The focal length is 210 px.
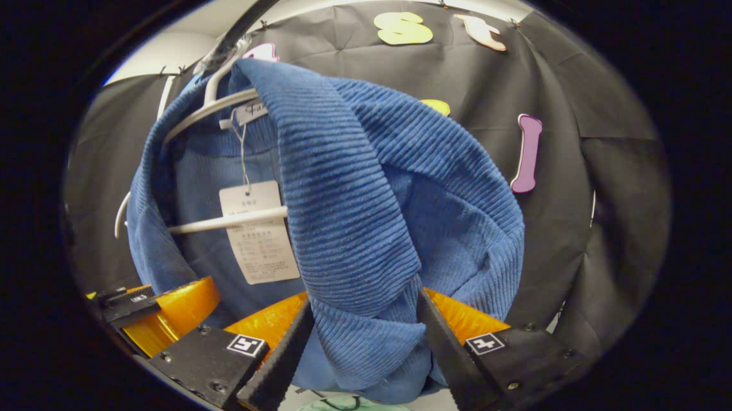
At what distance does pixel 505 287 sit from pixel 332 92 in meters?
0.162

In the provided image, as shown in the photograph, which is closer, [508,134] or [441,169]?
[441,169]

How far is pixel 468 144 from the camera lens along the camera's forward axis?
0.316 feet

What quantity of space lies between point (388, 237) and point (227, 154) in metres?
0.124

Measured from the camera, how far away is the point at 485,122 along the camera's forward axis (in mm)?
468

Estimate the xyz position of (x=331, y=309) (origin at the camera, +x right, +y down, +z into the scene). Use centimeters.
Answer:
(-1.8, 6.2, 9.3)

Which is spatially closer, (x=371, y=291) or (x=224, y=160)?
(x=371, y=291)

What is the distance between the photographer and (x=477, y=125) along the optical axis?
1.551 feet

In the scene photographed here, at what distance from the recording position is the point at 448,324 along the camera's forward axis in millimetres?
79

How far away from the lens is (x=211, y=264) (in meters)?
0.130

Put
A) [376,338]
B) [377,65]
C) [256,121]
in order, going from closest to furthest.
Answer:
1. [376,338]
2. [256,121]
3. [377,65]

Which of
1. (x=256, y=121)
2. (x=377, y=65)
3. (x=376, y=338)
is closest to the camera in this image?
(x=376, y=338)

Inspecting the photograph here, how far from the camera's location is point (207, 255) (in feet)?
0.417

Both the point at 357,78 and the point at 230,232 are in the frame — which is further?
the point at 357,78

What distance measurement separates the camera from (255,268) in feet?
0.436

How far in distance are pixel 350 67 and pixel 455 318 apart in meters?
0.653

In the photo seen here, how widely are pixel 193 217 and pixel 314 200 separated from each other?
117mm

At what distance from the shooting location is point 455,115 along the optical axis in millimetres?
470

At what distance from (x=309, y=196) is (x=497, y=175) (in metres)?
0.102

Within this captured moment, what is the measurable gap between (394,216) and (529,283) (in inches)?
34.60

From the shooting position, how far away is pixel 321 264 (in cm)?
8.6

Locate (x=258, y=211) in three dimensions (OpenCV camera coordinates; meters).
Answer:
(-0.069, 0.004, 0.119)

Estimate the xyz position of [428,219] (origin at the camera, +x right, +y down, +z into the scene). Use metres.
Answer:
(0.037, 0.009, 0.118)
